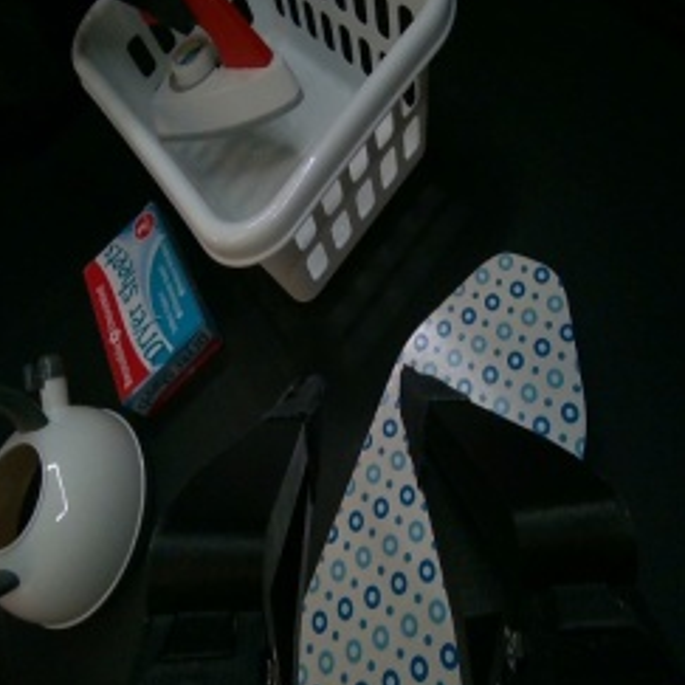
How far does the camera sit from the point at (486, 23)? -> 37.9 cm
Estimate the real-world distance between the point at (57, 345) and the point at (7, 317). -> 8.6 cm
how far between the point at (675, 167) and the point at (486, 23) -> 17.8 cm
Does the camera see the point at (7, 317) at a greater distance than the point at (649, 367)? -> yes
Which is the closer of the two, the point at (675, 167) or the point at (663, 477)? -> the point at (663, 477)
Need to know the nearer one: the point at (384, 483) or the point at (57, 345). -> the point at (384, 483)
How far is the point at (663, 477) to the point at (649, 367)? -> 4.7 cm
